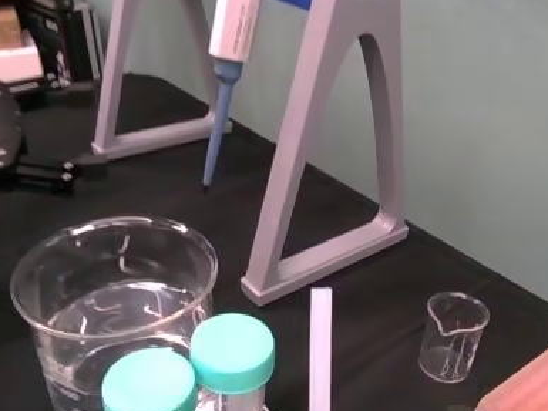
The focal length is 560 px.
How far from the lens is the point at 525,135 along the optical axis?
27.16 inches

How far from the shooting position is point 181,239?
0.991 ft

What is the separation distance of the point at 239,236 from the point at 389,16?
0.750ft

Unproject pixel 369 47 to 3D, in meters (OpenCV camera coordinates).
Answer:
(0.065, -0.108, 0.386)

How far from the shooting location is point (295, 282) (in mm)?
434

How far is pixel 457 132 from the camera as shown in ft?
2.541

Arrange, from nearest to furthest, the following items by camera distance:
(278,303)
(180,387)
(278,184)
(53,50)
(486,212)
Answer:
(180,387)
(278,184)
(278,303)
(486,212)
(53,50)

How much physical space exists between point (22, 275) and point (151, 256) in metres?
0.069

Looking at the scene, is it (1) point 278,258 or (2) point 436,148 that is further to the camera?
(2) point 436,148

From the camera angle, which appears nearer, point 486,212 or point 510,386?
point 510,386

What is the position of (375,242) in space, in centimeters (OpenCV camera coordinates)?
(8.7, 3.2, 47.9)

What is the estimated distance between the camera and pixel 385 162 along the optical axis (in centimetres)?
46.0

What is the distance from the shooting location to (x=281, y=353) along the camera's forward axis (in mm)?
386

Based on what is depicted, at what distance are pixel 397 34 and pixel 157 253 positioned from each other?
220 millimetres

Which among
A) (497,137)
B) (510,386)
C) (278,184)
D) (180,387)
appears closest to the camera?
(180,387)

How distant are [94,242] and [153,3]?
1262mm

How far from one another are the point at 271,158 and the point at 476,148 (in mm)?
304

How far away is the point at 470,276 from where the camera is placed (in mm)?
462

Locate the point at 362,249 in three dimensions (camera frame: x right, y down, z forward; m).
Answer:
(0.075, 0.038, 0.471)

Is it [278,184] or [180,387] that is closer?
[180,387]

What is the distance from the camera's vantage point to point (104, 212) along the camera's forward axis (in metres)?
0.531

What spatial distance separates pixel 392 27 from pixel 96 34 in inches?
55.80

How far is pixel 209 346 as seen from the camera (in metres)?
0.223
